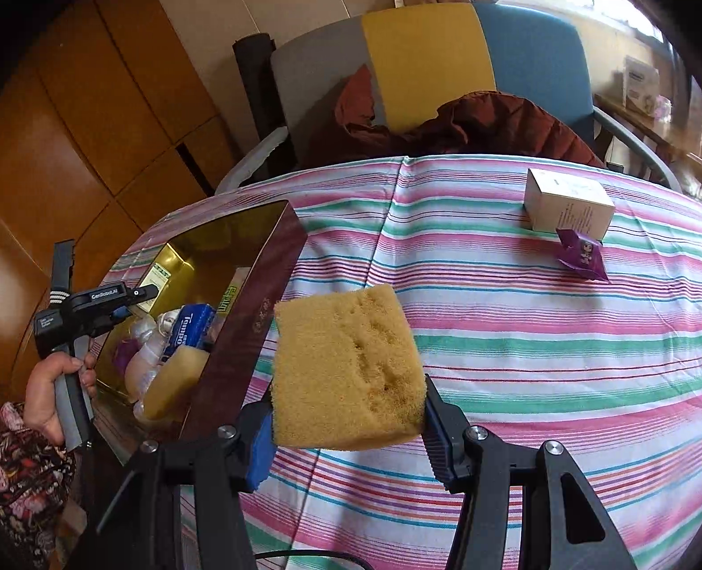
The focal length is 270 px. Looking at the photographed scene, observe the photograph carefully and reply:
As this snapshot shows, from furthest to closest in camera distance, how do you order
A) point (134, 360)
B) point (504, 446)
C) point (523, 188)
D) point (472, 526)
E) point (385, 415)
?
point (523, 188), point (134, 360), point (385, 415), point (504, 446), point (472, 526)

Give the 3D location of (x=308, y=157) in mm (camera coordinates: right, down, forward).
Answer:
(-135, -413, 803)

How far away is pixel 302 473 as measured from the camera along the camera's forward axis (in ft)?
0.500

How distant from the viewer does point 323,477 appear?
149 mm

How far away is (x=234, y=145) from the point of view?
1247 millimetres

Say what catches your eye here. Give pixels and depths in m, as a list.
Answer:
- striped tabletop (508, 352): 0.168 m
- blue packet (193, 330): 0.236 m
- yellow sponge (348, 365): 0.103 m
- white carton (568, 205): 0.194 m
- purple wrapper (582, 254): 0.170 m

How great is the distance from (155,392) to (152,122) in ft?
3.912

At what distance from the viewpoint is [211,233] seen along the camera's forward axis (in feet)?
1.196

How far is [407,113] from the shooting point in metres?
0.756

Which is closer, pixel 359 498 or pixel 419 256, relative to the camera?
pixel 359 498

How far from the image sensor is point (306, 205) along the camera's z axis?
1.207ft

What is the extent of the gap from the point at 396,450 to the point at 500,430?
0.227 feet

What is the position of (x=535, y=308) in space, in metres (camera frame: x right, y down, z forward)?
(0.149, 0.016, 0.183)

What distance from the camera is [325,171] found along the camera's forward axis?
436mm

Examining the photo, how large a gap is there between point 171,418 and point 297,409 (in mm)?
153

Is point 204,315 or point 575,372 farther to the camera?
point 204,315

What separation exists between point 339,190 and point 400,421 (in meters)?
0.341

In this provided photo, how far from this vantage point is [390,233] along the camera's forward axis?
0.953 ft
